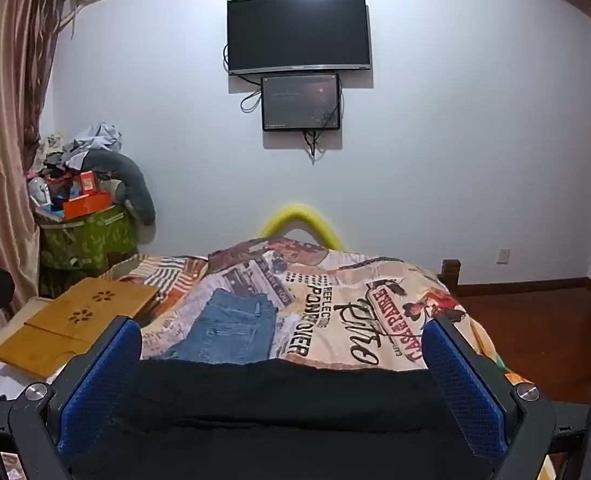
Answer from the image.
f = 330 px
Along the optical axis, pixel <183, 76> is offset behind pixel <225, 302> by 2.6ft.
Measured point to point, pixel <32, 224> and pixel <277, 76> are 5.2ft apart.
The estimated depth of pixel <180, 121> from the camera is 5.7ft.
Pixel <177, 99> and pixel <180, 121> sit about 0.4ft from each other.
